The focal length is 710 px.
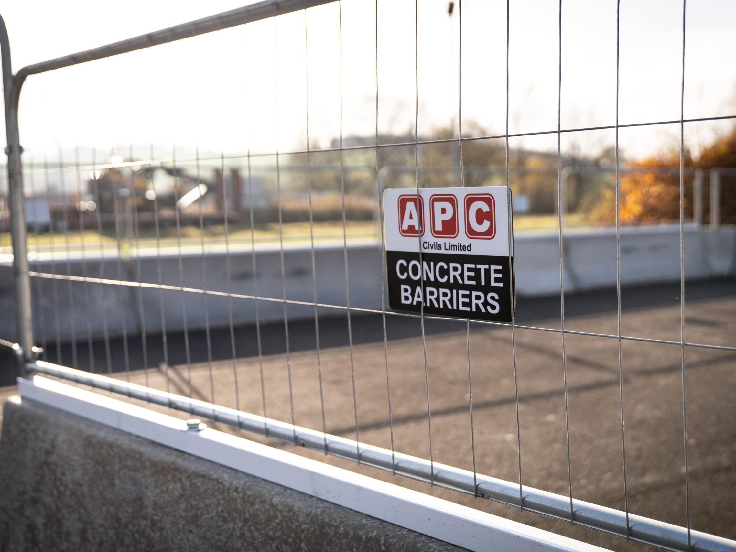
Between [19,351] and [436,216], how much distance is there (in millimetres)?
2978

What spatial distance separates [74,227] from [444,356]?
10.6 m

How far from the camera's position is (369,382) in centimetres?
670

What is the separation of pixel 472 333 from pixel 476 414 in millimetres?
3688

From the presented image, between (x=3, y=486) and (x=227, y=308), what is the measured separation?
5.84 meters

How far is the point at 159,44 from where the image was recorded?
298 cm

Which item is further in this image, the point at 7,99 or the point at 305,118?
the point at 7,99

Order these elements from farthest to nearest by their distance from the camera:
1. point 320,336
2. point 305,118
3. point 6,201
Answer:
point 320,336, point 6,201, point 305,118

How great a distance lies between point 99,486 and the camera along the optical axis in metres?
3.18

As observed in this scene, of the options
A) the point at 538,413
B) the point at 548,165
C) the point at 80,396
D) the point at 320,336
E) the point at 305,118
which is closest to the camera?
the point at 305,118

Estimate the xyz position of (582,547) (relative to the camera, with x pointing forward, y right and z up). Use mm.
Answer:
(1794, 546, -690)

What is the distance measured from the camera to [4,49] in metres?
3.83

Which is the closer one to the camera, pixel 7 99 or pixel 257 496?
pixel 257 496

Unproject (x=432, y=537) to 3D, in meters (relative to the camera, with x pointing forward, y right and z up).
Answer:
(2.10, 0.19, -0.78)

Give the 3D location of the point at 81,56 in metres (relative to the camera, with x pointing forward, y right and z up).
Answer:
(3.37, -1.37, 1.05)

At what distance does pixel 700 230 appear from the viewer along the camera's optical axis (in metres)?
15.8

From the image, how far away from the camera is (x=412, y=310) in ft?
7.28

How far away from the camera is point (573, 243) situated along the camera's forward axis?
13602 millimetres

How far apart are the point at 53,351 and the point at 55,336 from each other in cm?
55

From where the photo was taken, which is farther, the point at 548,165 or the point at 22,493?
the point at 548,165

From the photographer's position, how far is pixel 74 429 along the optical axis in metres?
3.38

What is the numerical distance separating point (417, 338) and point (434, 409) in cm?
305

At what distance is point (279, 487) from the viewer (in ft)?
8.35
